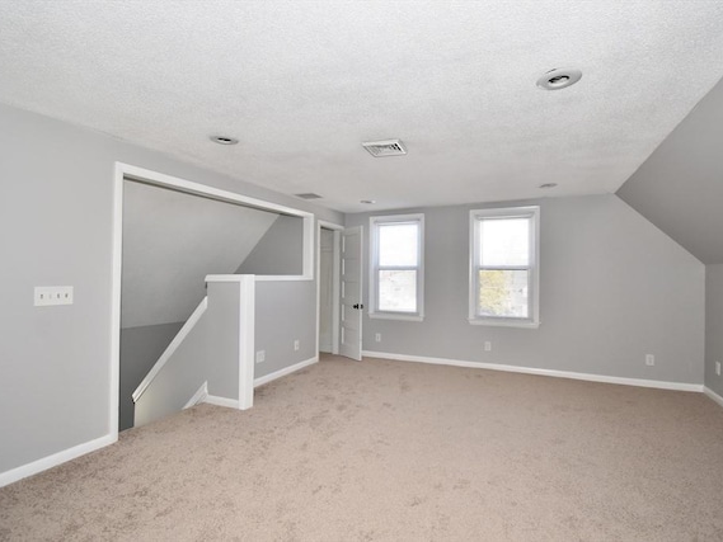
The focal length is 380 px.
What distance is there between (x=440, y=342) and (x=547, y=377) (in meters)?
1.47

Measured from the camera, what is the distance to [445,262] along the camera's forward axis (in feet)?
18.3

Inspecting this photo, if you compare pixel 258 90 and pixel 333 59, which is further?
pixel 258 90

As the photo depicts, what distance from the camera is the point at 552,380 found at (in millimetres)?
4709

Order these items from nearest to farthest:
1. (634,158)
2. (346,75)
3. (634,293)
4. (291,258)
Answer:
(346,75) < (634,158) < (634,293) < (291,258)

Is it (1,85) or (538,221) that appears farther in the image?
(538,221)

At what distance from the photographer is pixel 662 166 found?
3.18 meters

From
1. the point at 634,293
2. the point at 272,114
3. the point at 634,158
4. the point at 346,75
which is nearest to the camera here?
the point at 346,75

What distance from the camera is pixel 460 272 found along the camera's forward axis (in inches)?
215

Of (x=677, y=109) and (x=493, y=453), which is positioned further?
(x=493, y=453)

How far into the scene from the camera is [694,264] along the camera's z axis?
14.1ft

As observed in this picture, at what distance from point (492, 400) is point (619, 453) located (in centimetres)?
130

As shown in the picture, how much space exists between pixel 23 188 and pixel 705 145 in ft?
14.8

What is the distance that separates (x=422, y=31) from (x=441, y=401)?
3.40 metres

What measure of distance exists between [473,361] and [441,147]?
3.38m

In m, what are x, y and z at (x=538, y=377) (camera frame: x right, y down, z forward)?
(2.28, 1.38, 4.83)

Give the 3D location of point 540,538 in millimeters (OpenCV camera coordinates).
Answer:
(911, 1363, 1901)

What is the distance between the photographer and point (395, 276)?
19.6 ft

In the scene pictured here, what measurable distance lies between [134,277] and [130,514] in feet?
10.8

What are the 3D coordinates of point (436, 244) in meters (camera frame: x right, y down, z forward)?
(1.13, -0.40, 5.63)

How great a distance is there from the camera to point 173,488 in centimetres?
235

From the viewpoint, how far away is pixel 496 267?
5.27 m

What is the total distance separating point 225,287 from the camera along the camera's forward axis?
3.81 meters
